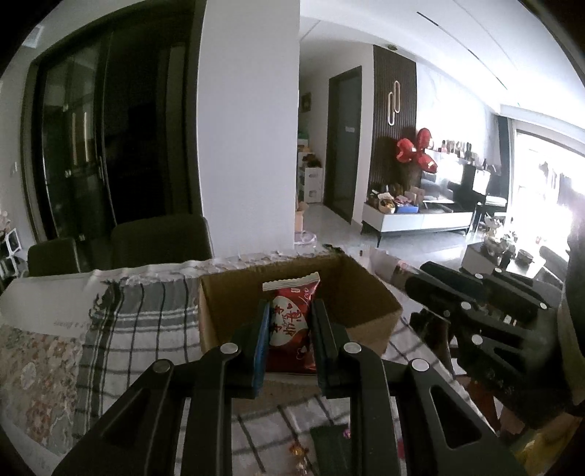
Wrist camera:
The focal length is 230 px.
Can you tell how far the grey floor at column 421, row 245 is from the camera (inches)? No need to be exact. 91in
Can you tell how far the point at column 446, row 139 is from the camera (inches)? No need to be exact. 90in
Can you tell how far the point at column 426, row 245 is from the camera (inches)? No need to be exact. 91in
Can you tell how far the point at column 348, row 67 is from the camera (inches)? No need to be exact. 83in
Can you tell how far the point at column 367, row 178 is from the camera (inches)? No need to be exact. 91in
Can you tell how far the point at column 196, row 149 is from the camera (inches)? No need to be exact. 43in
